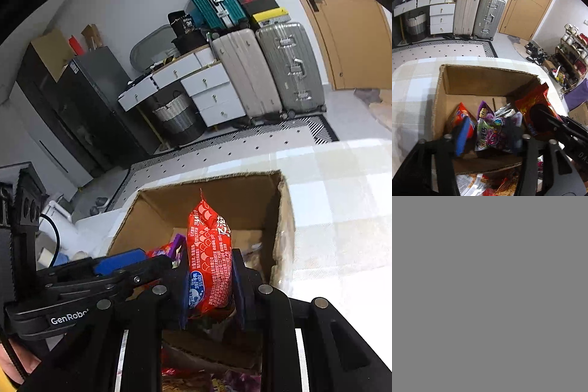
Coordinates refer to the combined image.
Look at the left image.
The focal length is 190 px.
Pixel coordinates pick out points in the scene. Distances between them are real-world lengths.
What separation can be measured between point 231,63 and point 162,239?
1.38m

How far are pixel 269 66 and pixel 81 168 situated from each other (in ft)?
9.87

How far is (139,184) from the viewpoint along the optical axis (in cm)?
181.4

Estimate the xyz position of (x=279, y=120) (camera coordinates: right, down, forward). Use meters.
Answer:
(0.671, -0.630, 1.337)

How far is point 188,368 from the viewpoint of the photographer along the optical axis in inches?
6.12

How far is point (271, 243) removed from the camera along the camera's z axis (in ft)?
0.72

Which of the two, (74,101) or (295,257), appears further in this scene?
(74,101)

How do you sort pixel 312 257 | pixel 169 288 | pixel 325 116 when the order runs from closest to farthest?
pixel 169 288 → pixel 312 257 → pixel 325 116

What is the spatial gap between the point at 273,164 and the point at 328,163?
110 millimetres

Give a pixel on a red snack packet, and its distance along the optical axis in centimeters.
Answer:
(209, 254), 10.7 centimeters

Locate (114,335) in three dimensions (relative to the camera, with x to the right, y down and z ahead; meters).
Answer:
(-0.035, 0.055, 0.054)

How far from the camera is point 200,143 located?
1703 mm

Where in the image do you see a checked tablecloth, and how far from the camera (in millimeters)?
(353, 211), 191 millimeters

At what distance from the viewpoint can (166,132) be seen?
6.228 ft

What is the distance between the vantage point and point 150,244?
28.2 cm

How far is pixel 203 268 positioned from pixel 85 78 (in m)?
2.17

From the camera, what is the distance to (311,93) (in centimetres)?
106.6

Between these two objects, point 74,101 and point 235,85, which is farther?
point 74,101

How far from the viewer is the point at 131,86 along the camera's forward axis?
4.886 feet
